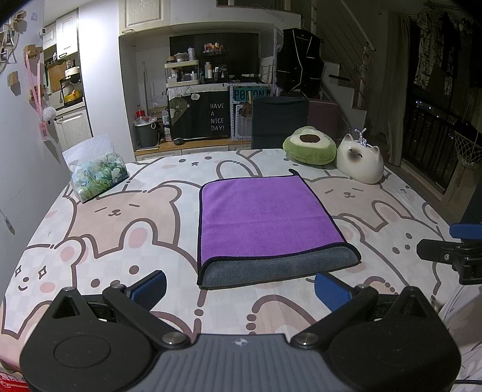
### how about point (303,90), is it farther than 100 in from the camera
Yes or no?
No.

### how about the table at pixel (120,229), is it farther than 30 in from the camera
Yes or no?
No.

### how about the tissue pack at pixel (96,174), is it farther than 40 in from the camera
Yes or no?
No.

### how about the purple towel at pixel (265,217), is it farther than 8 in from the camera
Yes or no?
Yes.

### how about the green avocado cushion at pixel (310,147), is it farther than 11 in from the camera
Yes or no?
Yes.

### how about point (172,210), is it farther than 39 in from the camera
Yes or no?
No.

